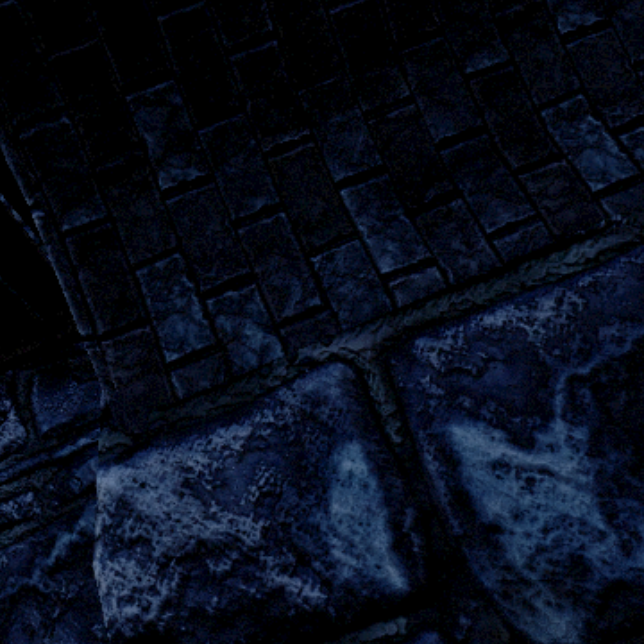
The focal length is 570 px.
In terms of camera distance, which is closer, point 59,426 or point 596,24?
point 596,24

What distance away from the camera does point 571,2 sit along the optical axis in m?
1.92

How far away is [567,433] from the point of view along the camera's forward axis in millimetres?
1518

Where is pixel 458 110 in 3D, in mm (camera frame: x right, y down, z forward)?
(416, -666, 1856)

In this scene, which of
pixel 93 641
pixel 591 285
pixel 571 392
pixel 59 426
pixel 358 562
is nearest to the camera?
pixel 358 562

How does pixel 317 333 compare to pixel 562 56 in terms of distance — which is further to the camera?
pixel 562 56

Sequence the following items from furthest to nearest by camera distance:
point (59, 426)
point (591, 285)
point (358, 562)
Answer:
point (59, 426)
point (591, 285)
point (358, 562)

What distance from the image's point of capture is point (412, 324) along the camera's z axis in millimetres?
1663

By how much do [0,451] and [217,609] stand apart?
8.09 feet

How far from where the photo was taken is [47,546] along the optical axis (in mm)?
2946

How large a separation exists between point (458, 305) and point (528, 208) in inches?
15.2

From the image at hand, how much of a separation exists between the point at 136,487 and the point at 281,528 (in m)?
0.40

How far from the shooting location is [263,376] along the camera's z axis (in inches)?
63.3

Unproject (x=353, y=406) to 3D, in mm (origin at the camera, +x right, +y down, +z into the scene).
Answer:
(74, 226, 1563)

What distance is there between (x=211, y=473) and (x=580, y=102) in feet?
5.25

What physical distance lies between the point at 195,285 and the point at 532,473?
1.03 metres

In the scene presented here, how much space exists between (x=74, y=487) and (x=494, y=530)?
8.15 ft

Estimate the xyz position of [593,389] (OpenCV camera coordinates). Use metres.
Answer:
(0.67, 0.17, 1.57)

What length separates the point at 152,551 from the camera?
4.63ft

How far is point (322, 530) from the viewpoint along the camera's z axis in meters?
1.43

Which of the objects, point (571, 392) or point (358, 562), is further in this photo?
point (571, 392)

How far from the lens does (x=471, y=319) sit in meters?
1.66

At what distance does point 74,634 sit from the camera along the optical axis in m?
2.76
